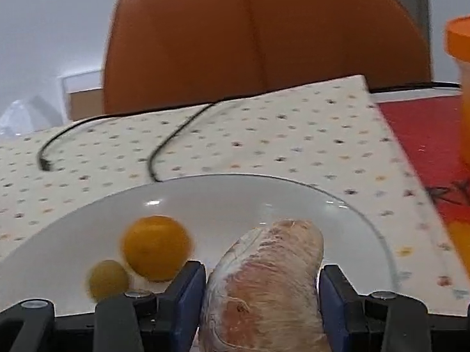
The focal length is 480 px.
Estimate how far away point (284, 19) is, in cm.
69.3
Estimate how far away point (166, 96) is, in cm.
60.7
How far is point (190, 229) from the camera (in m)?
0.282
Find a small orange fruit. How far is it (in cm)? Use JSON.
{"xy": [156, 243], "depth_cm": 24.9}
